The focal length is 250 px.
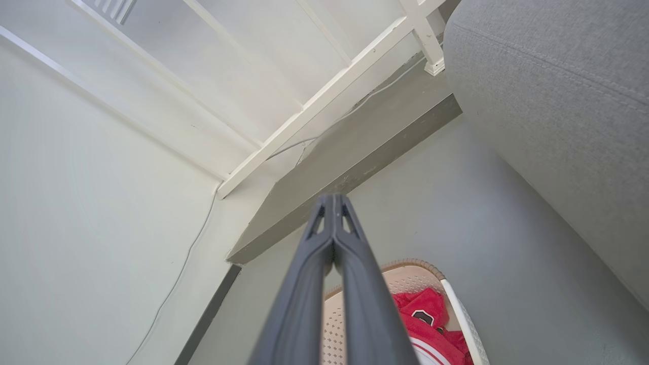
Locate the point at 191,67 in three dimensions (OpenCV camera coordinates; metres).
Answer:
(-0.462, -0.405, 0.855)

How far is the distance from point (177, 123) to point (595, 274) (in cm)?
106.6

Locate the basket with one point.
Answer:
[456, 299]

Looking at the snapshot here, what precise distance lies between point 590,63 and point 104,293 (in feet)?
3.722

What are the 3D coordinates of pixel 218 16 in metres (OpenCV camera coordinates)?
(-0.342, -0.539, 0.785)

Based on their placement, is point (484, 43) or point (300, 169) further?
point (300, 169)

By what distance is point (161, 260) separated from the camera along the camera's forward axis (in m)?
0.833

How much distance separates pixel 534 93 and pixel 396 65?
0.741 meters

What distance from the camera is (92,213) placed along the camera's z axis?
714 millimetres

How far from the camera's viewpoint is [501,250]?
0.422 m

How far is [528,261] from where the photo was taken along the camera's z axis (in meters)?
0.387

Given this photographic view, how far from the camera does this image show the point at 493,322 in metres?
0.372

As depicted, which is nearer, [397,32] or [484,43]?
[484,43]

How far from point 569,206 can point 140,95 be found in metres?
1.033

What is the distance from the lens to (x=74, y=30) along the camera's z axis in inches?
25.95

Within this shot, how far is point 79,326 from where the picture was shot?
0.705 meters

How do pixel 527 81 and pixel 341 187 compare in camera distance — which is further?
pixel 341 187

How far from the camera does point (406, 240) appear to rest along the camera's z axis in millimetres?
563
